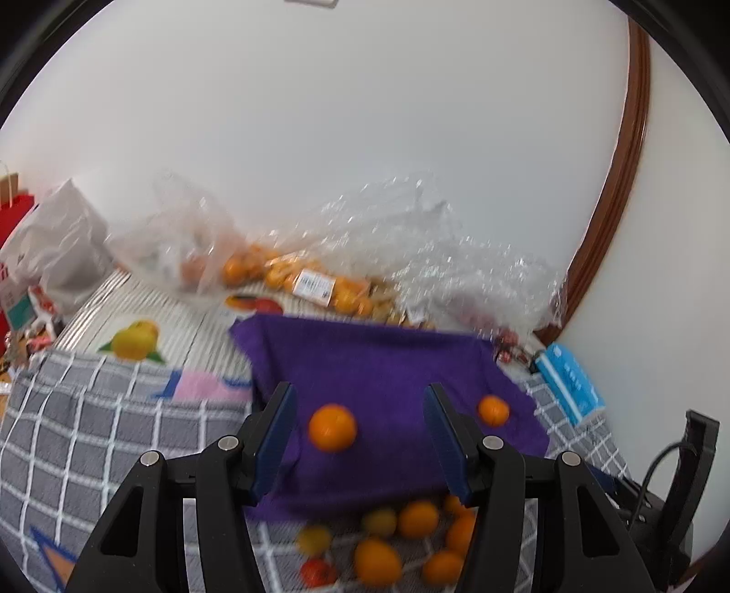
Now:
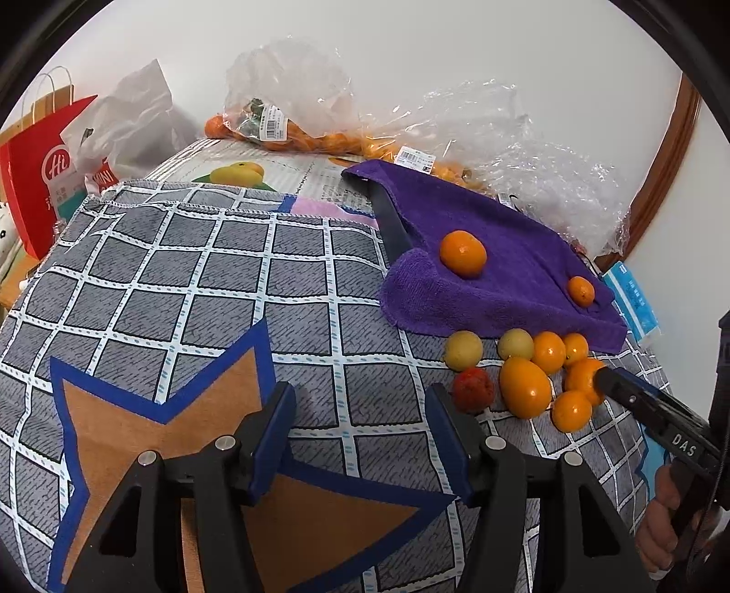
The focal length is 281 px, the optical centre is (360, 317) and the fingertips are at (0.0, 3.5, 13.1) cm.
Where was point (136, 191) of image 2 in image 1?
[55, 361]
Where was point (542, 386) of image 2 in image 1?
[390, 566]
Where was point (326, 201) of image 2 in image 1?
[209, 373]
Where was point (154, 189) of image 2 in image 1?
[69, 358]
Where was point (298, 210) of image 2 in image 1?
[180, 393]
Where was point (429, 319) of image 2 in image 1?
[287, 511]
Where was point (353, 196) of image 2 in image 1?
[239, 357]
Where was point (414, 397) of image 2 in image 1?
[269, 576]
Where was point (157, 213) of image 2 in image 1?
[70, 399]
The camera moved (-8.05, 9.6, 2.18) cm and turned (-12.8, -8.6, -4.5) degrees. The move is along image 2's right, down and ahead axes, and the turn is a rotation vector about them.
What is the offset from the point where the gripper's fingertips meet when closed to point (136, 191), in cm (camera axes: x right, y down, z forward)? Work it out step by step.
Match in image 1: (55, 361)
Lens distortion: too large to triangulate
Depth by eye ≈ 17.5 cm
Right of the camera ≈ -20.5 cm
Down from the camera ≈ -11.5 cm
From the fingertips = (right, down, depth) - fingertips = (-20.5, -11.5, 17.5) - (0.0, 3.5, 13.1) = (-20.5, -15.0, 4.4) cm
Between the fingers? no
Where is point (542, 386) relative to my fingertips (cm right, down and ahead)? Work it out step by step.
Match in image 1: (390, 566)
Lens distortion: too large to triangulate
Depth by eye ≈ 13.8 cm
Right of the camera ≈ 10.8 cm
Down from the camera ≈ 4.1 cm
From the fingertips = (right, down, depth) - fingertips = (10.8, 4.1, 13.8) - (0.0, 3.5, 13.1) = (10.8, 0.6, 0.7) cm
Between the fingers? no
